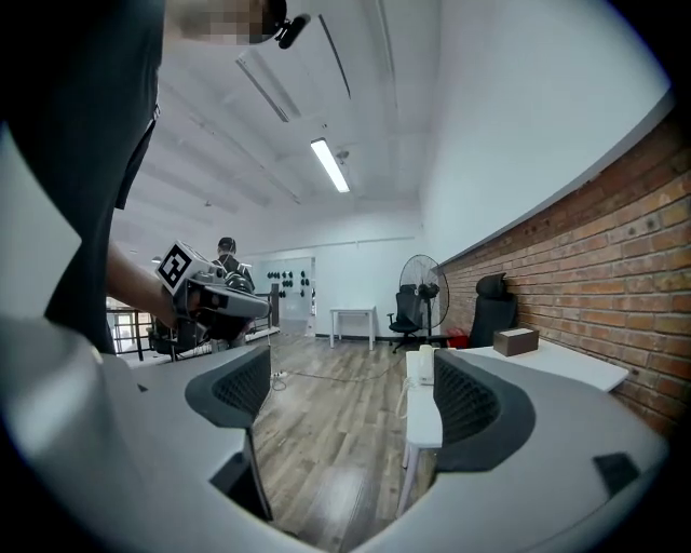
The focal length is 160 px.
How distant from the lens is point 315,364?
87.59 inches

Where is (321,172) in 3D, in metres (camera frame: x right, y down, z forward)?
(-0.488, -1.931, 2.858)

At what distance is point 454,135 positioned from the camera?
1.079 m

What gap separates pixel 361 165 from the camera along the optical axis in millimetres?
2589

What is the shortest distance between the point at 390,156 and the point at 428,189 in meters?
0.818

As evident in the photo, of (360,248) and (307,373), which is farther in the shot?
(360,248)

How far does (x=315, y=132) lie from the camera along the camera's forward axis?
1.878 meters

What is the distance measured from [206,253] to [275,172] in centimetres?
488.5

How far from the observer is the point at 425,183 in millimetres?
2394

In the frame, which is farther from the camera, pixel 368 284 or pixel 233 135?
pixel 368 284

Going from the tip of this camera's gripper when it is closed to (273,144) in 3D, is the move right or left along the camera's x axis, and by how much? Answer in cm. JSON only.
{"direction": "left", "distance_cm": 112.7}

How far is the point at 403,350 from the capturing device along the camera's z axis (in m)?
2.558

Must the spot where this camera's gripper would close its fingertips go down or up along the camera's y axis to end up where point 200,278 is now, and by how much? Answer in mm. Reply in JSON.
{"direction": "up", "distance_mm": 44}

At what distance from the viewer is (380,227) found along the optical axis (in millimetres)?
3377

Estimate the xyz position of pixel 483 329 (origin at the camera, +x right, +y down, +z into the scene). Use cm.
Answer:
(104.0, 43.8, 100.2)

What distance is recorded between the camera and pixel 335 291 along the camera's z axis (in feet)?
11.793

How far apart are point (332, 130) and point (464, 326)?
3061 mm

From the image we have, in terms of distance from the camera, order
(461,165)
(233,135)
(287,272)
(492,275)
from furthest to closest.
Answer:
(287,272), (233,135), (461,165), (492,275)

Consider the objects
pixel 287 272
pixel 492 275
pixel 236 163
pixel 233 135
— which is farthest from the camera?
pixel 287 272

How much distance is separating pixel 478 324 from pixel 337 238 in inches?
123.20

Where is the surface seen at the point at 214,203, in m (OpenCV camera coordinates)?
(-3.565, -1.862, 3.534)

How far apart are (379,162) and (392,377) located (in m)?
3.217

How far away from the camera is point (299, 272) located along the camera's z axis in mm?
6087

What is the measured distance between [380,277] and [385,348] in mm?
1383

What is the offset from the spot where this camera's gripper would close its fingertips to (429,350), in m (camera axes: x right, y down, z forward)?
(0.341, 0.262, 0.481)

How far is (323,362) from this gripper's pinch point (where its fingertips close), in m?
2.570

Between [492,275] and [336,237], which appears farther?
[336,237]
